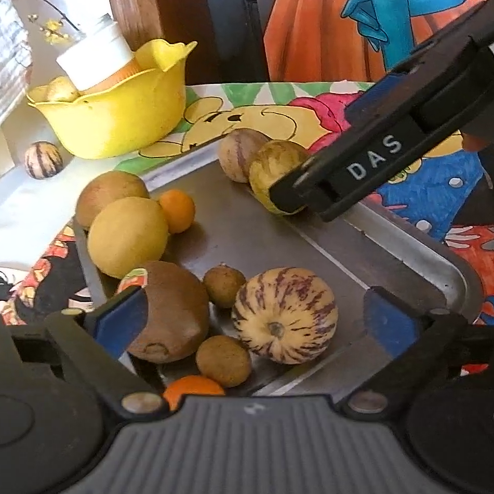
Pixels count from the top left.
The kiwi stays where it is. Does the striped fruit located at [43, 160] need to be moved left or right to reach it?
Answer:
right
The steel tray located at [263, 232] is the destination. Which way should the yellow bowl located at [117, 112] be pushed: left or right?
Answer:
right
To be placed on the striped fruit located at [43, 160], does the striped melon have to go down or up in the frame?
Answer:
up
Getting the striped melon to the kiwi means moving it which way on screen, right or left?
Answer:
left
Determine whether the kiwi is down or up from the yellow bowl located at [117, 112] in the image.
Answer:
down
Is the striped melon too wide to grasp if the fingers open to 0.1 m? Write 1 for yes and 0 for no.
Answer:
0
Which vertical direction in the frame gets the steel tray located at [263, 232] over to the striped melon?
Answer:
down
